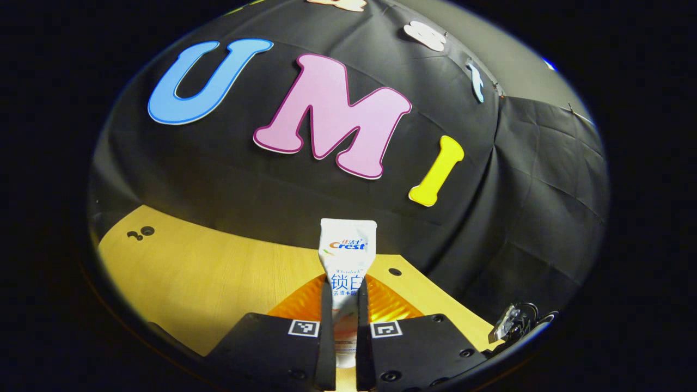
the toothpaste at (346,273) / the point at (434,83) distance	68.2cm.
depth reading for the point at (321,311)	8.0cm.
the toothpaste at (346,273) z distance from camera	11.9cm.
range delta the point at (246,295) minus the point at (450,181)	-35.6cm.
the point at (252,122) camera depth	32.8cm.
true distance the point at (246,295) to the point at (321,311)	31.3cm.
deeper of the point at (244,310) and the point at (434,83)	The point at (434,83).
